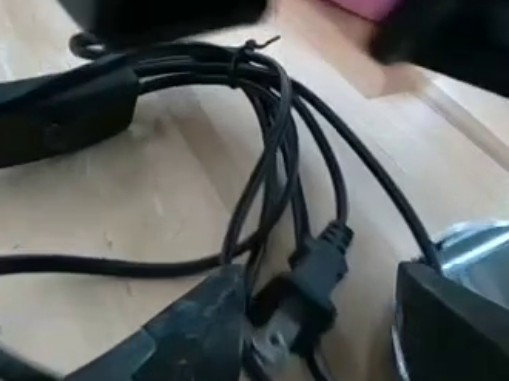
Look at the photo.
Question: Do you know how far the fingertips are from the silvery socket located at (506, 278)?
A: 4 inches
B: 3 inches
Answer: B

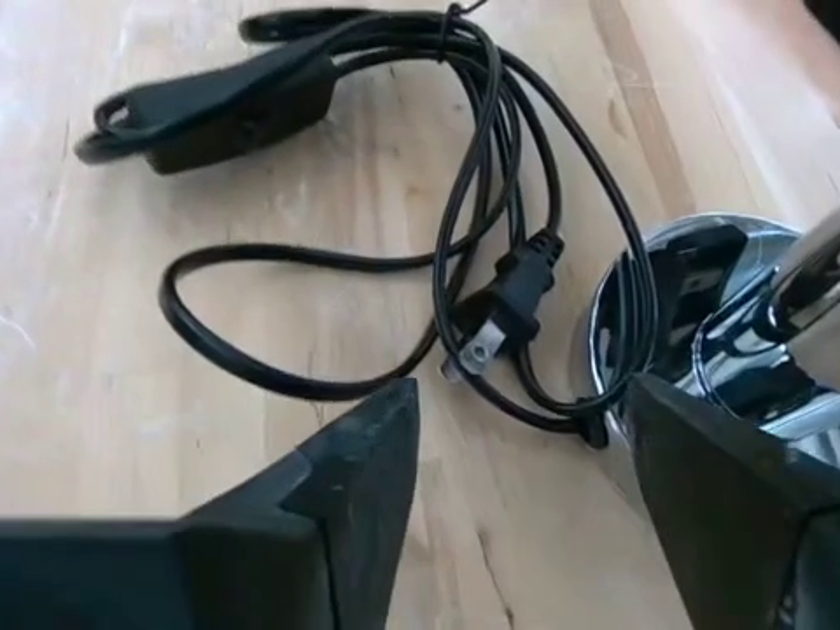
Question: Do you know how far the fingertips are from the plug located at (499, 315) (inches)? A rough figure will do.
Answer: 2 inches

